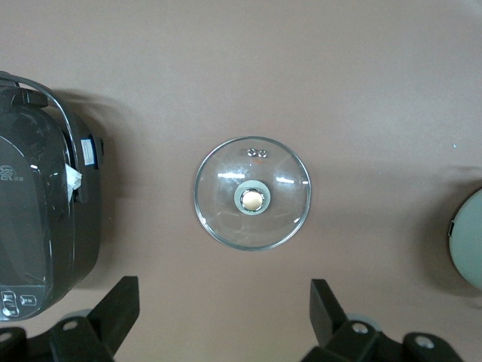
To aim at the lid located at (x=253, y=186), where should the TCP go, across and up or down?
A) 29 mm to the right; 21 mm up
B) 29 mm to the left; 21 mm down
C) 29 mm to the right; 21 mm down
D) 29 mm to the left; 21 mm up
A) 29 mm to the right; 21 mm up
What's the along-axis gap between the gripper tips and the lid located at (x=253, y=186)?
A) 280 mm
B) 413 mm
B) 413 mm
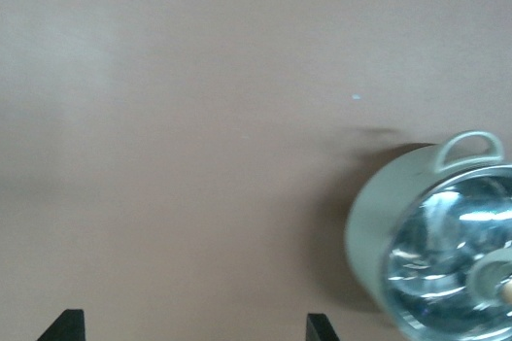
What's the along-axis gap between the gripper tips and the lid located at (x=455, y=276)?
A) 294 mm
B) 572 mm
A) 294 mm
